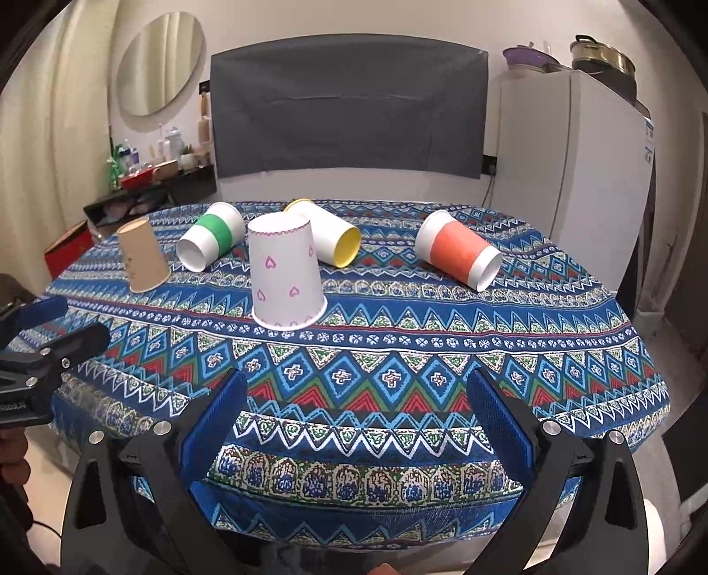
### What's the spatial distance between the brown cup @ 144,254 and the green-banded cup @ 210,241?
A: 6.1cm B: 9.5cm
B: 9.5cm

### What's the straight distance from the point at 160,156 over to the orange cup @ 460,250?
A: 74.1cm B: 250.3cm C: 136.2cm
C: 136.2cm

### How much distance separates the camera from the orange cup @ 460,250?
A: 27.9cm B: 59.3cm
A: 27.9cm

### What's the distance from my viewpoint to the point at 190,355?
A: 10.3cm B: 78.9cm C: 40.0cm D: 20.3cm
D: 20.3cm

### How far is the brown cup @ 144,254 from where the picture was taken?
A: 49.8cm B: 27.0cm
B: 27.0cm

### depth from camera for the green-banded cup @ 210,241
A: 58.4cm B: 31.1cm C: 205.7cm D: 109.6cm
B: 31.1cm

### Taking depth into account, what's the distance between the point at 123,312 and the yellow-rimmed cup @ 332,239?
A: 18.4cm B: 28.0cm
B: 28.0cm

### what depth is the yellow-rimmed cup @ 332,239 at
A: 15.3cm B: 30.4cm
B: 30.4cm

